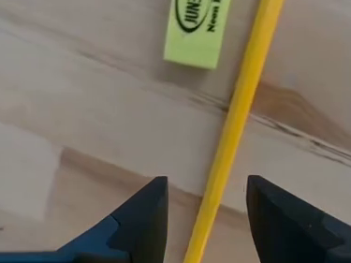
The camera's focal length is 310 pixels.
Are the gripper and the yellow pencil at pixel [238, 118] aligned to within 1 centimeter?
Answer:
No
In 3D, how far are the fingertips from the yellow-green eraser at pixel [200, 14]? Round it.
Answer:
6 centimeters
